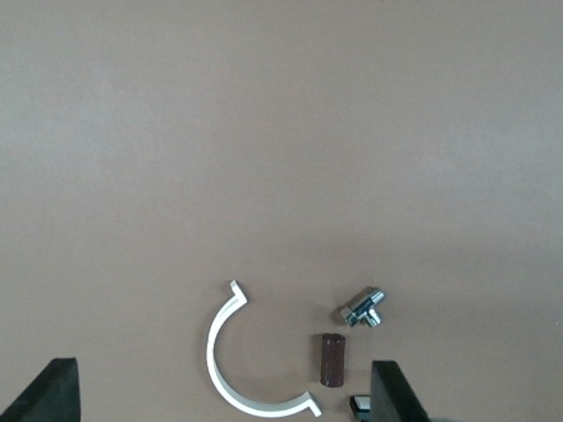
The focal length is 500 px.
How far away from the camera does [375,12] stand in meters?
0.63

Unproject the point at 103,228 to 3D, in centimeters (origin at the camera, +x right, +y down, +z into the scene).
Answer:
(-22.1, 2.1, 60.4)

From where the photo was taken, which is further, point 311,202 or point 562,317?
point 562,317

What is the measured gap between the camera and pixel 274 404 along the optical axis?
0.64 meters

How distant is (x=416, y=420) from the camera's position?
0.12 m

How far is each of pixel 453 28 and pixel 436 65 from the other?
0.05 m

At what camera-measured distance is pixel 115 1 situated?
23.16 inches

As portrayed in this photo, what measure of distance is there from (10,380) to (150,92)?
0.40 m

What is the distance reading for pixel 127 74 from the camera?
595 millimetres

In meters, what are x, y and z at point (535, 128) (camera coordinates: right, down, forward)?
(0.332, -0.109, 0.662)

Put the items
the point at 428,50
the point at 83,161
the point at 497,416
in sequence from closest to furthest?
the point at 83,161, the point at 428,50, the point at 497,416

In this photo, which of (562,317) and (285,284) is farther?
(562,317)

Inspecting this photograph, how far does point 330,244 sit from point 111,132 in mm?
308

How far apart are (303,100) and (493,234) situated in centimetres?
30.5

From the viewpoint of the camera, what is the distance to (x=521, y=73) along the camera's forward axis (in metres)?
0.66

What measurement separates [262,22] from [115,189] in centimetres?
27.7

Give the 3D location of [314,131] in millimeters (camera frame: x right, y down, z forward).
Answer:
(41, -101, 627)

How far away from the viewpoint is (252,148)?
2.032ft

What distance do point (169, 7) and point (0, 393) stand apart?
1.718ft

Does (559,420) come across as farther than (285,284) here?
Yes

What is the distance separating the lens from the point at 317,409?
2.065ft

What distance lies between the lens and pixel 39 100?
58.5cm

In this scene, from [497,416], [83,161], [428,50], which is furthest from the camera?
[497,416]
